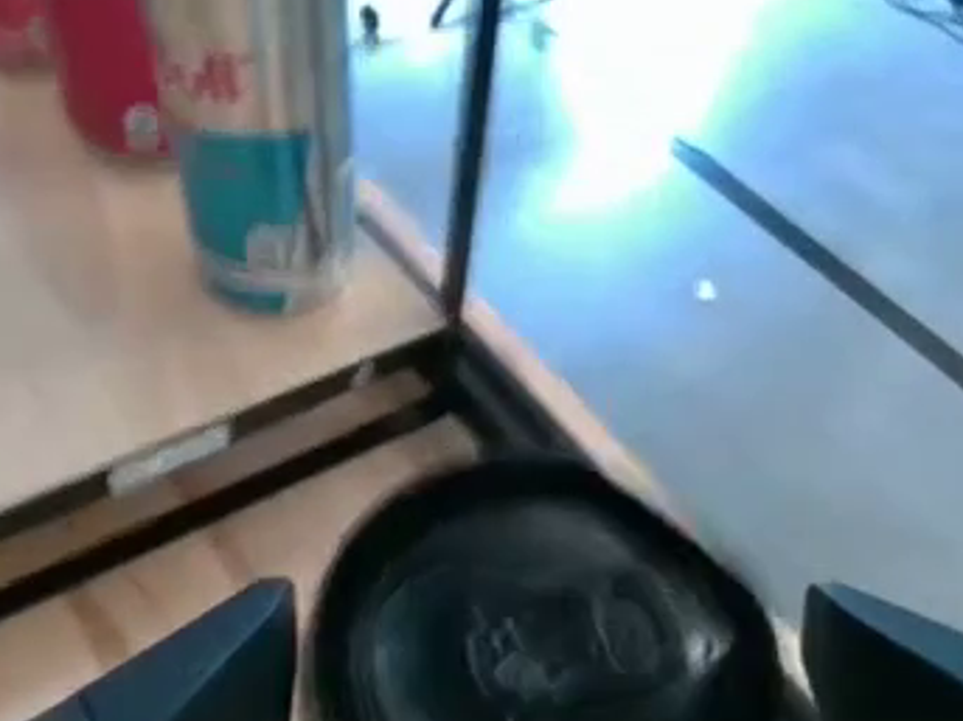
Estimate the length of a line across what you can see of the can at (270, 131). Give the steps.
True size ≈ 4.5 cm
Edge pixels: (178, 135), (349, 129)
Apparent size = √((349 − 178)² + (135 − 129)²) = 171 px
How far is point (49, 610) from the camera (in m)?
0.266
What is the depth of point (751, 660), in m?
0.105
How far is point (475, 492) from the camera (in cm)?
11.6
